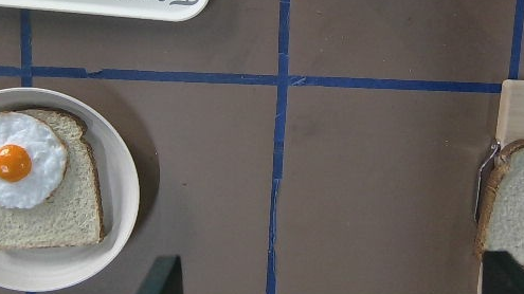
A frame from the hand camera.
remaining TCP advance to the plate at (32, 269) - 12.2 in.
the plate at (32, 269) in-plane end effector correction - Left by 10.6 in, down by 5.9 in.
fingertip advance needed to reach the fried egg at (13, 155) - 11.1 in.
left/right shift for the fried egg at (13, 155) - Left by 10.5 in.
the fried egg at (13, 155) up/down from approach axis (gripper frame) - Down by 1.2 in.
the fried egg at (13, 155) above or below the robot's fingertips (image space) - Above.
